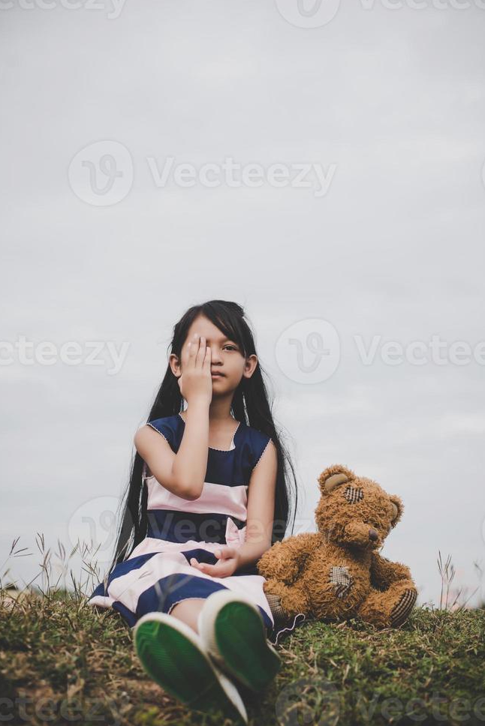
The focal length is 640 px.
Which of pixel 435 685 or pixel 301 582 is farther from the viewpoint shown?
pixel 301 582

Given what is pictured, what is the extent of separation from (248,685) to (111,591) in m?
1.14

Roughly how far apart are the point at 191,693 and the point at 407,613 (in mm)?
1557

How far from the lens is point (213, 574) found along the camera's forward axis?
119 inches

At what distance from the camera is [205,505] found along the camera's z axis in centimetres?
351

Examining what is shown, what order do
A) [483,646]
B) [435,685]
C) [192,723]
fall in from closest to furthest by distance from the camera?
1. [192,723]
2. [435,685]
3. [483,646]

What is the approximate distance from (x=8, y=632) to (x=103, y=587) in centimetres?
76

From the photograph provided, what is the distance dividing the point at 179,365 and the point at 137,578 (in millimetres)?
1301

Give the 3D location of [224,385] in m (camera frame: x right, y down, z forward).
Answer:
(-0.10, 0.13, 3.58)

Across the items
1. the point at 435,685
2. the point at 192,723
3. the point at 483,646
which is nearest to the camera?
the point at 192,723

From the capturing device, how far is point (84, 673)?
2.29 m

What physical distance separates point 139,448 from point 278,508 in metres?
0.95

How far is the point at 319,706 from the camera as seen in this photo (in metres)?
2.25

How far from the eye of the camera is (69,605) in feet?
10.4

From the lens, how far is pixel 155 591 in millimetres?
2750

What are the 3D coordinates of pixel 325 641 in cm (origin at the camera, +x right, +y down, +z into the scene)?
(37, 125, 287)

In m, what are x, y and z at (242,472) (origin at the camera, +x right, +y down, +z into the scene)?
(0.00, 0.63, 3.64)

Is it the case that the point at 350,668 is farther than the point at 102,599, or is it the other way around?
the point at 102,599

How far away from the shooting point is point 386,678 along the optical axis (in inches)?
99.9

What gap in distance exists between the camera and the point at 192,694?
6.77ft

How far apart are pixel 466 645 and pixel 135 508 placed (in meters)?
1.94

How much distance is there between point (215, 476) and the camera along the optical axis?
356 cm
